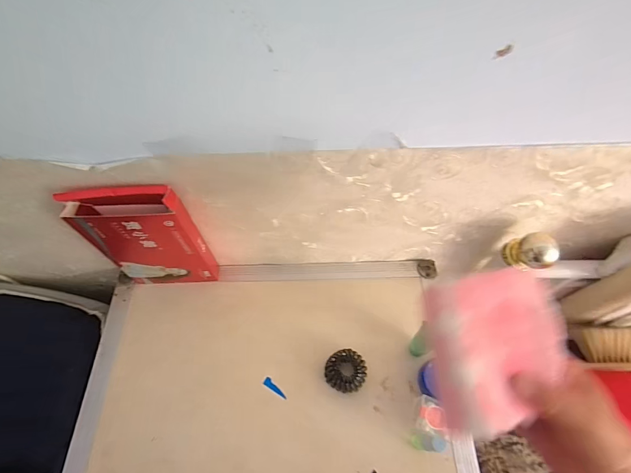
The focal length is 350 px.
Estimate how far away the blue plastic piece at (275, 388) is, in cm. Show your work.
Edges: (264, 378), (285, 399)
Real size ≈ 4.6 cm
Size in the image = √((285 - 264)² + (399 - 378)²) = 30 px
Depth = focal length · real size / size in the image = 350 · 4.6 / 30 = 53.7 cm
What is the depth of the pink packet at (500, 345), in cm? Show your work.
Edges: (496, 269), (495, 437)
Real size ≈ 14.0 cm
Size in the image = √((496 - 495)² + (437 - 269)²) = 168 px
Depth = focal length · real size / size in the image = 350 · 14.0 / 168 = 29.2 cm
